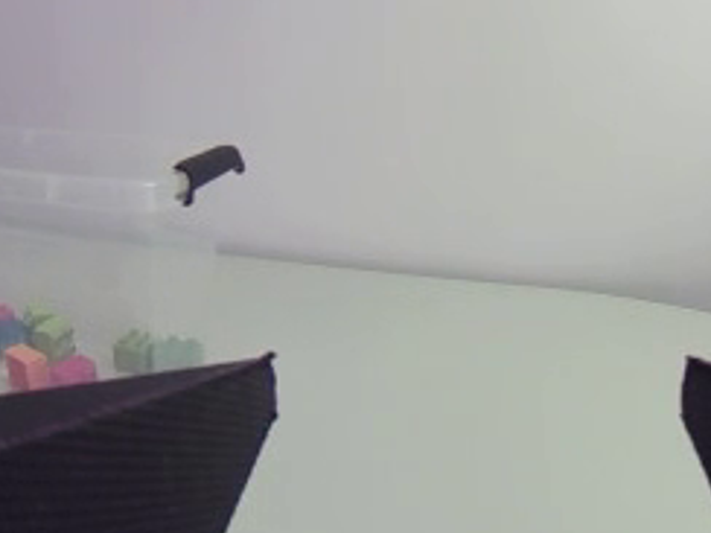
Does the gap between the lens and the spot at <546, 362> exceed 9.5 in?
yep

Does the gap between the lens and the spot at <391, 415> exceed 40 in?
nope

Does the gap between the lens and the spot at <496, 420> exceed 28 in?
nope

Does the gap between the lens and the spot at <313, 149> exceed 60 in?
nope

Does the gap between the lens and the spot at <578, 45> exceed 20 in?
yep

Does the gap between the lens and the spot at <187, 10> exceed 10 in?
yep

